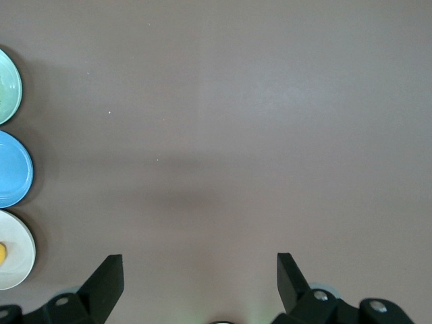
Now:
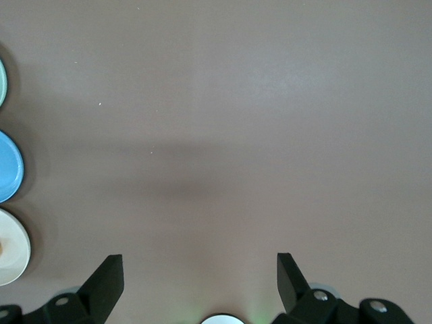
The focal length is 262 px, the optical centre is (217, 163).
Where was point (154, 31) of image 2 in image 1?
[163, 45]
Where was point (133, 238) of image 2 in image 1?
[137, 244]
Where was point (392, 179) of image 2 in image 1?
[390, 188]
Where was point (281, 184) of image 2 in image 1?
[283, 192]
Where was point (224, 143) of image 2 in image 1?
[228, 152]
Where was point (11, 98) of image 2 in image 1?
[24, 105]
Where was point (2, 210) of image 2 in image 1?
[9, 213]
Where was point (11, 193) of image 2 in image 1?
[20, 197]
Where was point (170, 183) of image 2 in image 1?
[175, 190]
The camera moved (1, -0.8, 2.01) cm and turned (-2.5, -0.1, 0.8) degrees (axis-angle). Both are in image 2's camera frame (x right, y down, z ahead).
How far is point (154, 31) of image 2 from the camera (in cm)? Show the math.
Match in image 1: (163, 45)
Lens distortion: small
Without the rotation = (163, 45) rotated by (2.5, 0.1, -0.8) degrees = (161, 32)
Parallax in x = 161 - 154 = 7 px, too small to triangulate
Depth ≈ 55.4 cm
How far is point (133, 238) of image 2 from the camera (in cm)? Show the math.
Match in image 1: (137, 244)
Lens distortion: small
Without the rotation = (137, 244) rotated by (2.5, 0.1, -0.8) degrees = (140, 233)
Parallax in x = 140 - 133 = 7 px, too small to triangulate
Depth ≈ 66.4 cm
